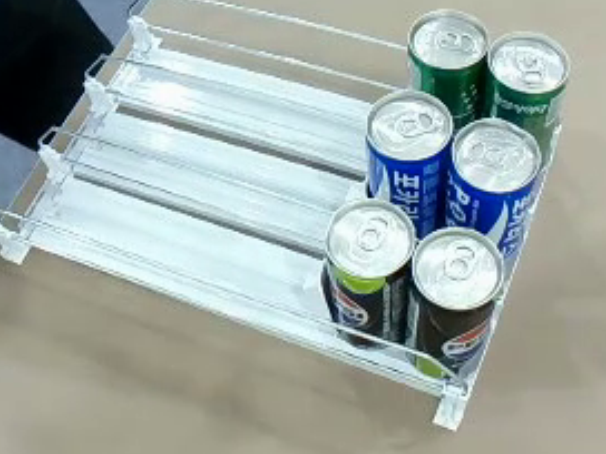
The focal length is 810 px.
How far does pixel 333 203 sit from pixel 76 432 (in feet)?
0.831

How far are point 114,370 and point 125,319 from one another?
0.041 m

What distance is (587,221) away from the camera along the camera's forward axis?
1.916 feet

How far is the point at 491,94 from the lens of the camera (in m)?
0.499

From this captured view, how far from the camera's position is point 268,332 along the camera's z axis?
562mm

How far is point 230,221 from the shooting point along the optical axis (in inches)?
23.88

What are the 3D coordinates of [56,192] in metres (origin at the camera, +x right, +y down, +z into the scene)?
(-0.201, -0.031, 0.636)

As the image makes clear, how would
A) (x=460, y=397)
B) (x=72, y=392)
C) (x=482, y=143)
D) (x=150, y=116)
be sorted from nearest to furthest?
(x=482, y=143), (x=460, y=397), (x=72, y=392), (x=150, y=116)

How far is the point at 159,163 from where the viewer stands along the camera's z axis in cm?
64.0

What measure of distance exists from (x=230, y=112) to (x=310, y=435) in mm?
279

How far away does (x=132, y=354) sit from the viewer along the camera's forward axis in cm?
56.4

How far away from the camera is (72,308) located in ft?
1.928

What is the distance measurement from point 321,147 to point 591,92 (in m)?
0.235

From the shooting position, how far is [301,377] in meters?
0.544

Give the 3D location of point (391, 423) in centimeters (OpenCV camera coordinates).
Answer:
(6.0, 13.1, 52.2)

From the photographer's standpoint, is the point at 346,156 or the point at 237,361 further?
the point at 346,156

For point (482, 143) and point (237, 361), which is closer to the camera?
point (482, 143)

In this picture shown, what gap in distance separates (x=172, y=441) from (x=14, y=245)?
0.207 m

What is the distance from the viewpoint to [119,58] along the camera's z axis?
695 millimetres

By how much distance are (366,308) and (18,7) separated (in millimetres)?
572

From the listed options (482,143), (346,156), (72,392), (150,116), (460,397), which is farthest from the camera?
(150,116)

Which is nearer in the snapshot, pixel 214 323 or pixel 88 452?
pixel 88 452

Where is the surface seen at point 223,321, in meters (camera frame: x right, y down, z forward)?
(-0.057, 0.068, 0.571)
